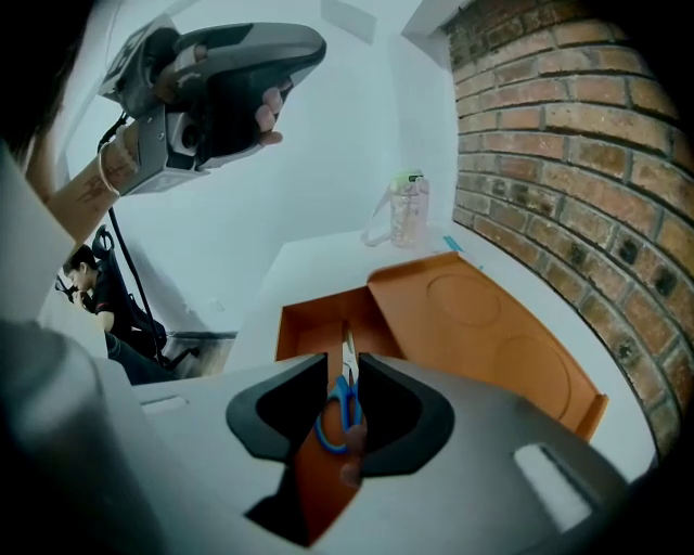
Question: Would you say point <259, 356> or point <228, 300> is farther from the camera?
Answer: point <228, 300>

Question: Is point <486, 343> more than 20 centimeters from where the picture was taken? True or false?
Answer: false

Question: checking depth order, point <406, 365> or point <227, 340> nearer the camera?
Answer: point <406, 365>

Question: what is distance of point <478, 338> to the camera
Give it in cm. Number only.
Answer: 11.3

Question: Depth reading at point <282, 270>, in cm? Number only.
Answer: 39.1

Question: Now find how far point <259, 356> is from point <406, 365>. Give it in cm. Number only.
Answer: 21.2

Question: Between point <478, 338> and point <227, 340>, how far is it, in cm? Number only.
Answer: 148.8

